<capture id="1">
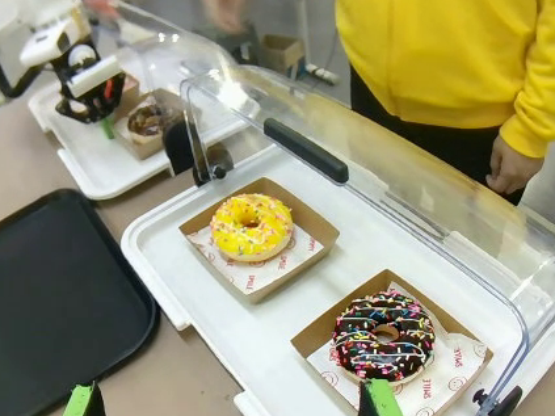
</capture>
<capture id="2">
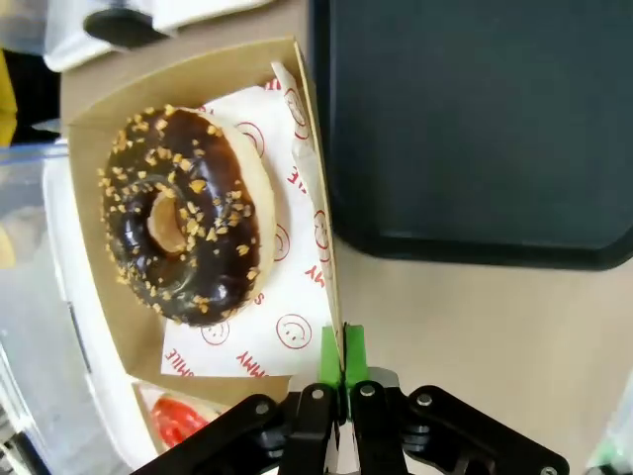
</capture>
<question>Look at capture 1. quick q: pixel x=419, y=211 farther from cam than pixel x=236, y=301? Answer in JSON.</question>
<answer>{"value": false}</answer>
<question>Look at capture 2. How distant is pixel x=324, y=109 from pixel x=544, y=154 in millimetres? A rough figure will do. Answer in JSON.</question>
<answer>{"value_mm": 157}</answer>
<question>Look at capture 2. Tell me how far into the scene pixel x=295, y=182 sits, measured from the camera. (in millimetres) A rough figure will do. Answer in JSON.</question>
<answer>{"value_mm": 143}</answer>
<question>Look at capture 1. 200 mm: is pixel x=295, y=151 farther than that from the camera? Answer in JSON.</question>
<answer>{"value": true}</answer>
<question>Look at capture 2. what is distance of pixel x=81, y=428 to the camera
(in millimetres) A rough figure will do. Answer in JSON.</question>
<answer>{"value_mm": 366}</answer>
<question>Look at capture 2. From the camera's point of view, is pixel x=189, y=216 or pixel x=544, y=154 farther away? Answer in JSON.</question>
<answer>{"value": "pixel x=544, y=154"}</answer>
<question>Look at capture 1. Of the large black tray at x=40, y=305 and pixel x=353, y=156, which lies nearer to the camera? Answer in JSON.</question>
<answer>{"value": "pixel x=353, y=156"}</answer>
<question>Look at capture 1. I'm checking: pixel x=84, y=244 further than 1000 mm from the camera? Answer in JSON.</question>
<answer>{"value": false}</answer>
